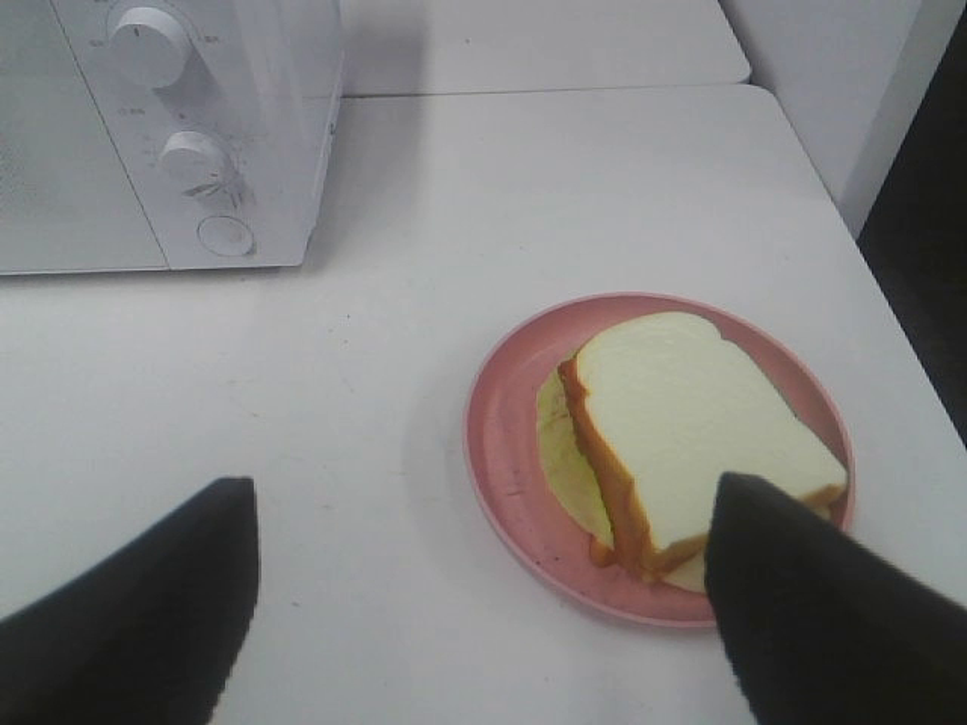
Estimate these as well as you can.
1. Would you say the pink plate at x=525, y=514 or the timer knob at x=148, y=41 is farther from the gripper's fingertips?
The timer knob
2. To get the button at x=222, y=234 over to the pink plate at x=525, y=514, would it have to go right or left in the image?
Right
3. The button stays where it is. Does the pink plate at x=525, y=514 need to move up or down in the image to get there?
Up
4. In the direction the gripper is pointing, would moving 90 centimetres take the fingertips beyond the button? Answer yes or no.
Yes
